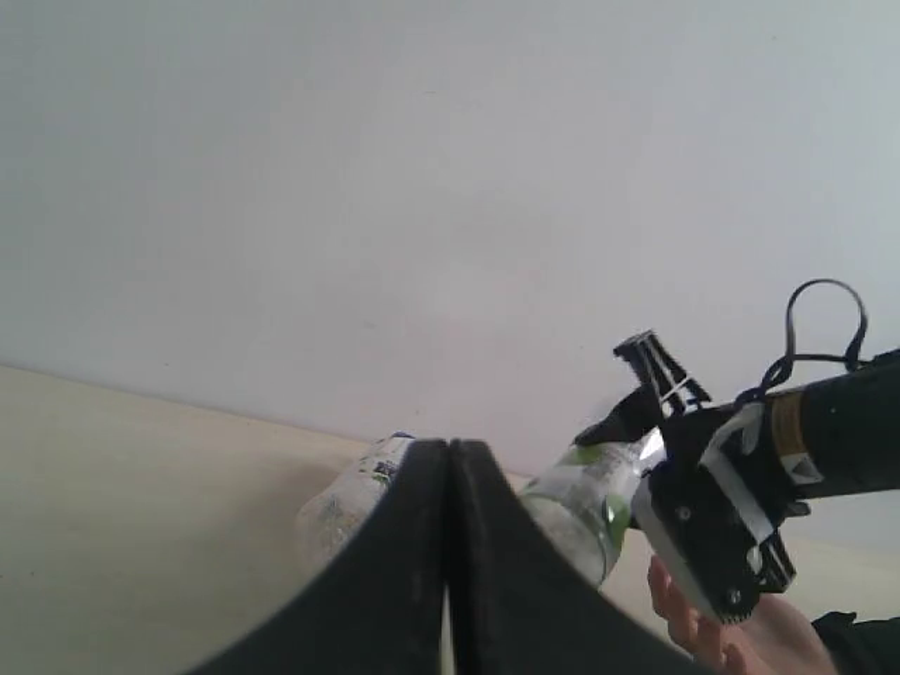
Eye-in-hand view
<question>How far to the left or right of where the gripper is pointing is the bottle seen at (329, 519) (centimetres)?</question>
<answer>left: 8.5 centimeters</answer>
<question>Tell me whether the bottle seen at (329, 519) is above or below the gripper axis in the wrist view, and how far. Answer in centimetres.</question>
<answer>down: 24.0 centimeters</answer>
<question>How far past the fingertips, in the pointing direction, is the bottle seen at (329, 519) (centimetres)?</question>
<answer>30.4 centimeters</answer>
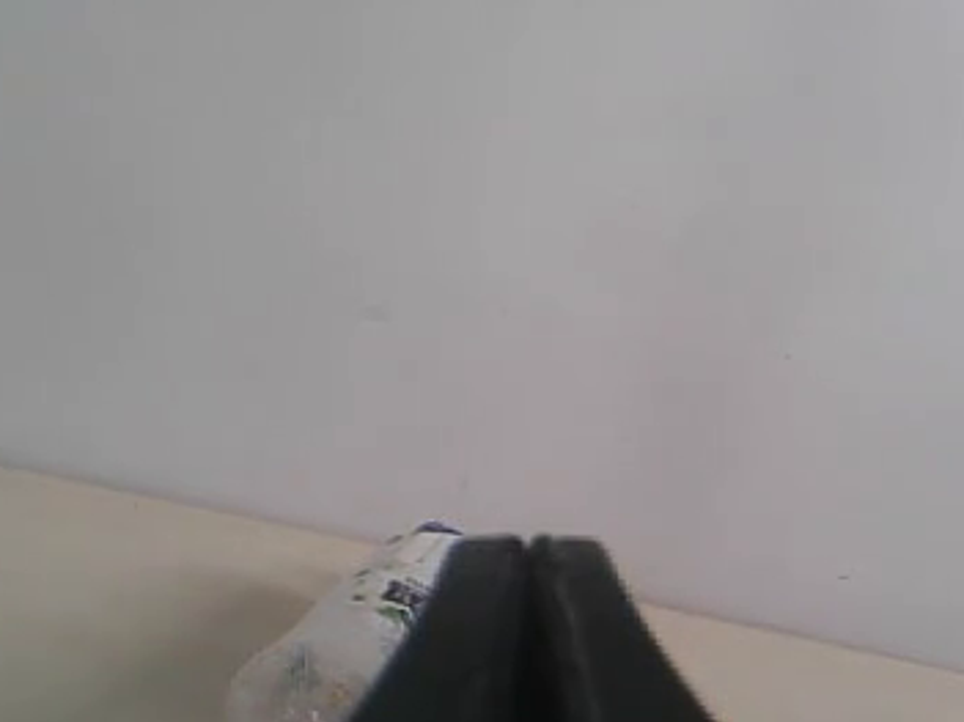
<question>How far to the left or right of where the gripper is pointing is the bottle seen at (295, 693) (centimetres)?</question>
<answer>left: 8.6 centimeters</answer>
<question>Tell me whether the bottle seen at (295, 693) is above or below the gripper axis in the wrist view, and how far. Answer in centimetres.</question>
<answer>down: 24.6 centimeters</answer>
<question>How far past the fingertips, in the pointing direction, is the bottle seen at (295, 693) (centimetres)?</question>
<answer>31.2 centimeters</answer>
